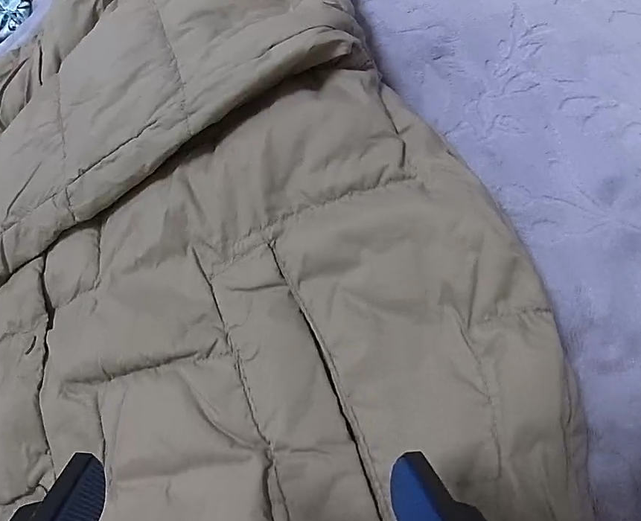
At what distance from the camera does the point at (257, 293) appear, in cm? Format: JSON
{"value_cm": 20.4}
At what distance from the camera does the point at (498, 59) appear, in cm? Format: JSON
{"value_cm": 20.7}
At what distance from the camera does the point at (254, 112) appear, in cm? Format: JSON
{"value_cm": 22.3}
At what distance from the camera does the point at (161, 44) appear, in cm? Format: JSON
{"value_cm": 25.1}
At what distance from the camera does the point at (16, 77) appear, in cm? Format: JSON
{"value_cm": 34.2}
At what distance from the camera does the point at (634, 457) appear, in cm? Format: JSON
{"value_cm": 13.4}
